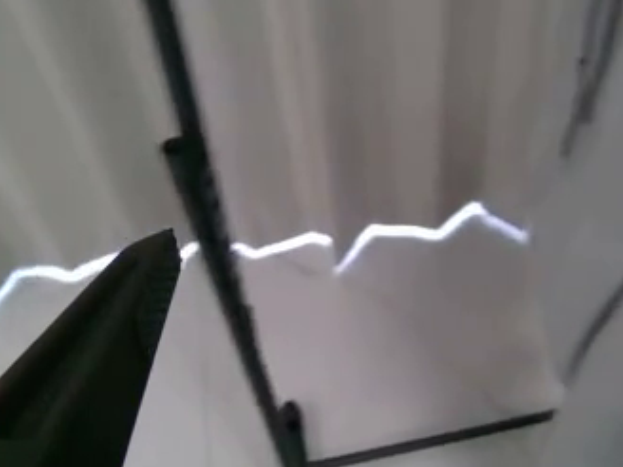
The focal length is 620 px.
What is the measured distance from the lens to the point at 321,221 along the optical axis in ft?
4.487

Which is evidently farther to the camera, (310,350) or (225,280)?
(310,350)

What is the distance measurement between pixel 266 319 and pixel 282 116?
0.418 metres

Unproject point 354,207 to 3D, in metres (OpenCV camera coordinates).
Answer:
(0.099, -0.054, 1.346)

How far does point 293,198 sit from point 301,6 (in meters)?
0.434

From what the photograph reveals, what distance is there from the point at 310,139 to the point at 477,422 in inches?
24.65

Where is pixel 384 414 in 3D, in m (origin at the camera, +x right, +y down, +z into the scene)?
(0.137, 0.334, 1.107)

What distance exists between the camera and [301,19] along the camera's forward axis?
106.5cm

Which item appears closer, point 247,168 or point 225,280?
point 225,280

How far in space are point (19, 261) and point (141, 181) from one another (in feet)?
1.149

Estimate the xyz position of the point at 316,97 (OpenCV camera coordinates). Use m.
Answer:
(0.014, -0.249, 1.153)

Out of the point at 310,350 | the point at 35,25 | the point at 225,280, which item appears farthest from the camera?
the point at 310,350

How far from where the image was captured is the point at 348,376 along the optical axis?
117.6 cm

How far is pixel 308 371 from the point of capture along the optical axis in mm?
1194

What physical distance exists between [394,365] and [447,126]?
0.504 m

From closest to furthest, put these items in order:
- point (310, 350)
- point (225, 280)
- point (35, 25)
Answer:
1. point (225, 280)
2. point (35, 25)
3. point (310, 350)

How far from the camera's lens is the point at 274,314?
1.308 m

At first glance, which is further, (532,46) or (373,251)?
(373,251)

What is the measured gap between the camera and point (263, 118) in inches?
47.65

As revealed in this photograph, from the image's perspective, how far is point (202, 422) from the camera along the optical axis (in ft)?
3.775

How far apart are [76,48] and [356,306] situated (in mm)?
707

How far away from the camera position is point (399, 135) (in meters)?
1.261

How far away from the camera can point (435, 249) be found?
4.599 ft
